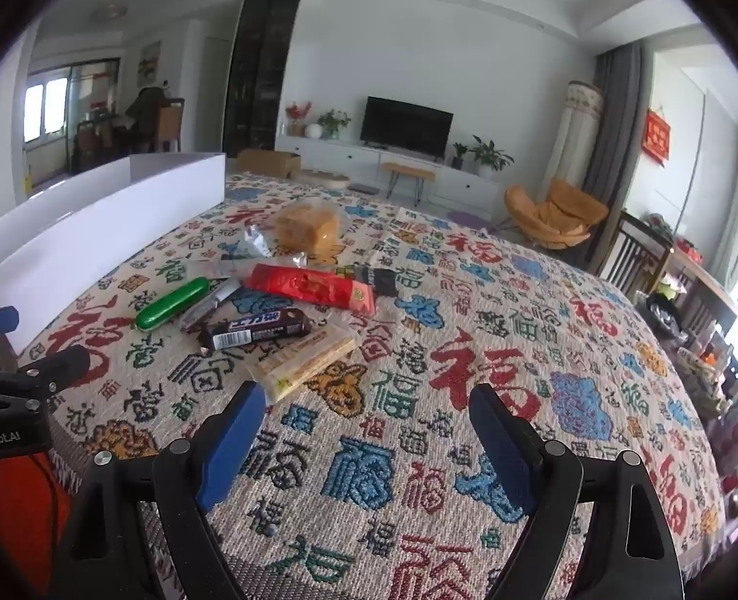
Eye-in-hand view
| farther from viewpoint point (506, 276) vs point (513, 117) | Point (513, 117) |
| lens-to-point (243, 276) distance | 0.31m |
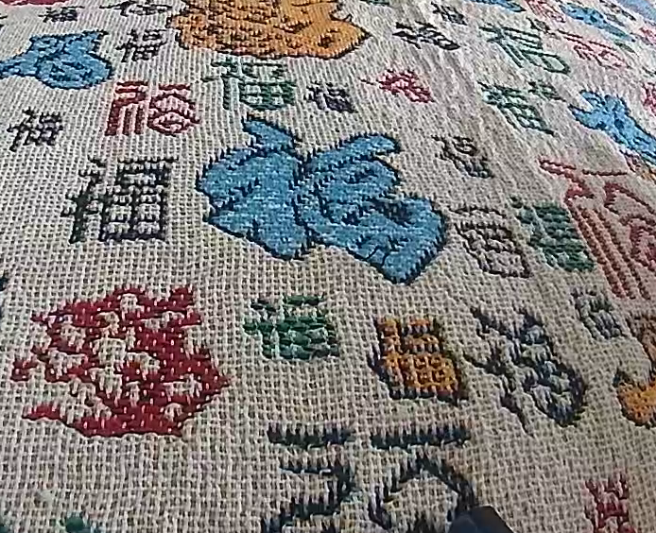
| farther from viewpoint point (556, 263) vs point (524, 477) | Point (556, 263) |
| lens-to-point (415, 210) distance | 0.18m |
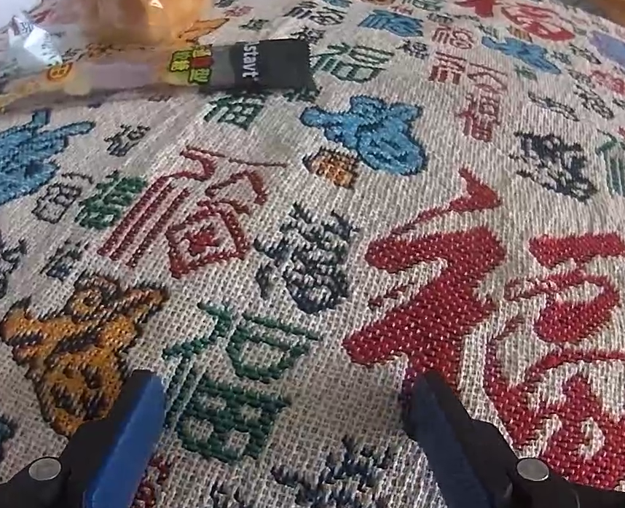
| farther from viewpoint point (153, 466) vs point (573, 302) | Point (573, 302) |
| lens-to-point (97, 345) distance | 0.13m |
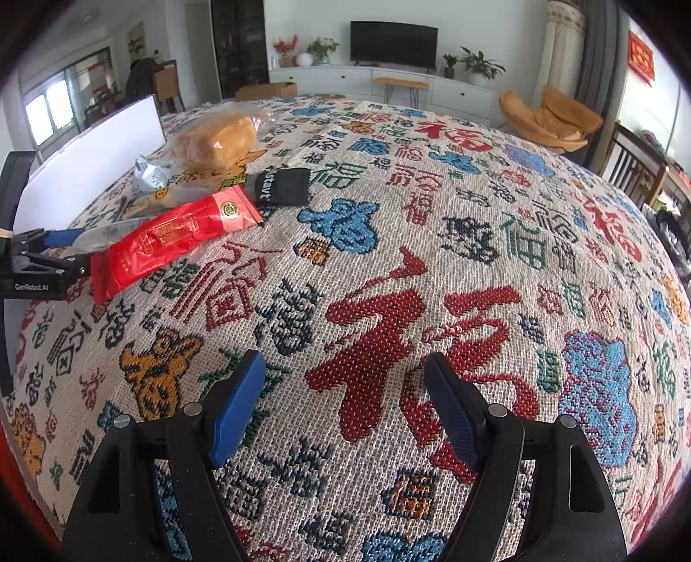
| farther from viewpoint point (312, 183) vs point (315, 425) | Point (312, 183) |
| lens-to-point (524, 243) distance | 0.17m |
